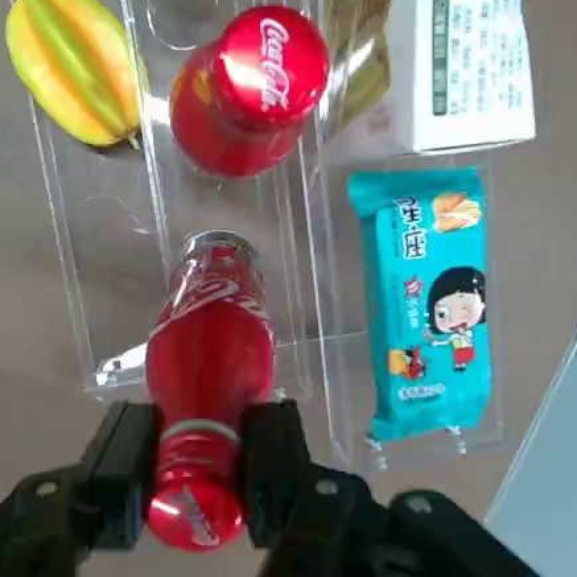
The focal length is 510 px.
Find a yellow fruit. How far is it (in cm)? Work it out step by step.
Position in the image: (70, 52)
Edge pixels: (36, 99), (126, 33)
Apparent span = √((126 - 36)² + (99 - 33)²) = 112 px
Physical span ≈ 6.9 cm
Depth = focal length × physical span / apparent span = 510 × 6.9 / 112 = 31.4 cm
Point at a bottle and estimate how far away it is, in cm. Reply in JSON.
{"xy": [247, 89], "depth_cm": 12.4}
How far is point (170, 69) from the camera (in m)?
0.363
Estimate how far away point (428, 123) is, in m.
0.141
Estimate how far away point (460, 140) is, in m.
0.142
